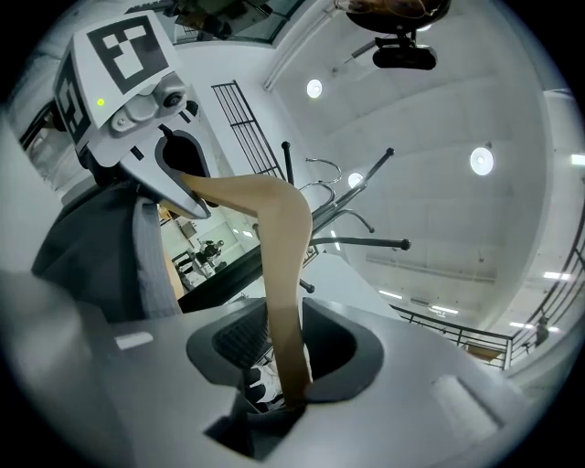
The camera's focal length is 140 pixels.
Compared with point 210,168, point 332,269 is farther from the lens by 3.5 m.
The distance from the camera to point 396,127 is 2.5 m.
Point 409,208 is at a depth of 3.4 m.
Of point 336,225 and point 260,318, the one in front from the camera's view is point 260,318.
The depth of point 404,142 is 2.6 m.
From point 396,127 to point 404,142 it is 0.4 m.
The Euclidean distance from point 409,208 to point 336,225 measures 2.7 m.
